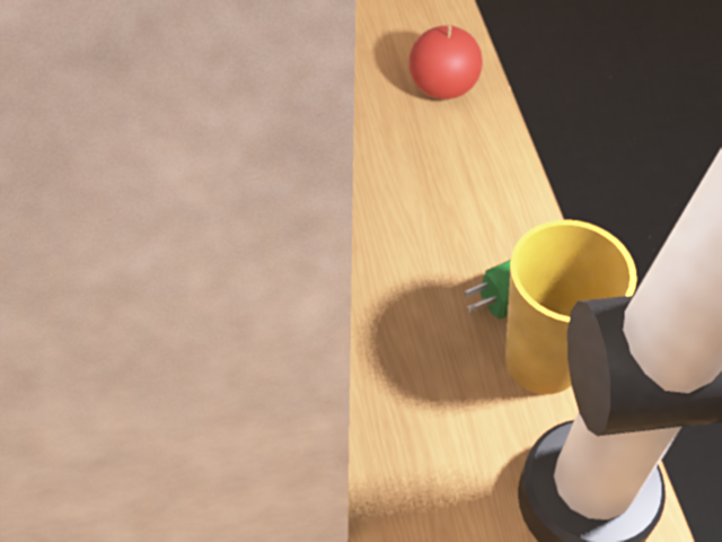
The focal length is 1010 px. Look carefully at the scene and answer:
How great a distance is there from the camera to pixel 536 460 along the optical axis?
0.618m

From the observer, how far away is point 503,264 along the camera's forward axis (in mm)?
698

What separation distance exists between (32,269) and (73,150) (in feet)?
0.199

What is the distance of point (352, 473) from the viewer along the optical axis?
2.126 ft

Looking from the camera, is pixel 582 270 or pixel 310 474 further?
pixel 582 270

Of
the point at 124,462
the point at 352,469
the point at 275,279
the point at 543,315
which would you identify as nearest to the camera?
the point at 275,279

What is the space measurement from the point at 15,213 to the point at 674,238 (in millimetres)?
247

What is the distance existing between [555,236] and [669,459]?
0.795 meters

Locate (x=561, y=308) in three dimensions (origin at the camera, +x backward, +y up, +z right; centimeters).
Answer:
(-68.7, -2.6, 13.6)

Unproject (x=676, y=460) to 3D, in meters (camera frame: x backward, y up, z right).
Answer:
(-1.326, -0.248, 0.415)

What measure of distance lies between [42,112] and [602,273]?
0.433 metres

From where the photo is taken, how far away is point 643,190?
5.205 feet

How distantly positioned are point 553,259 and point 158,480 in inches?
11.54

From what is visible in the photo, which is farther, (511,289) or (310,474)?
(511,289)

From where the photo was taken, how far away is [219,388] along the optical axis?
435 mm

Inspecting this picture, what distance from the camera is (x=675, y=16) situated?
1.819 m

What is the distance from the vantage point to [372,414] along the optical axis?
2.205 ft

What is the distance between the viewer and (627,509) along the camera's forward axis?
1.969 ft

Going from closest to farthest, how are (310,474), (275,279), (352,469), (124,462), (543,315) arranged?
(275,279) < (124,462) < (310,474) < (543,315) < (352,469)

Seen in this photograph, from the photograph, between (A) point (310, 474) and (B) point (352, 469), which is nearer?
(A) point (310, 474)

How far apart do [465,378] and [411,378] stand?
37 mm

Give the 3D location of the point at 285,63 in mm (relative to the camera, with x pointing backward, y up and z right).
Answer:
(-289, 59, -22)

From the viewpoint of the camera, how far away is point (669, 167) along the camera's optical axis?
161.4 centimetres
